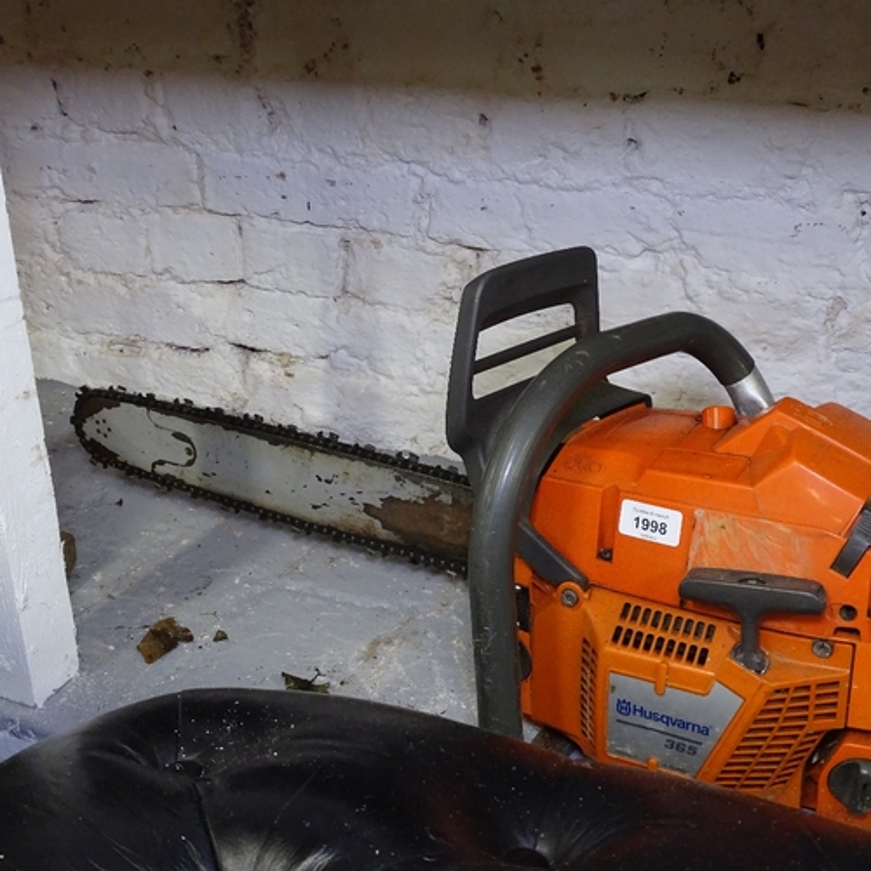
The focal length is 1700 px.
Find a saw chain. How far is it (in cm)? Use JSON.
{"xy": [281, 474], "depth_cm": 144.1}
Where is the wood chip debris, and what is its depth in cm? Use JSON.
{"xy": [162, 638], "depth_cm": 131.3}
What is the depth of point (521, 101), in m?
1.357
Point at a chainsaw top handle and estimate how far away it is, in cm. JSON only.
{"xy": [532, 459], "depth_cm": 97.6}
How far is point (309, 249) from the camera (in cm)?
152.8
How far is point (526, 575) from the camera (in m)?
1.088
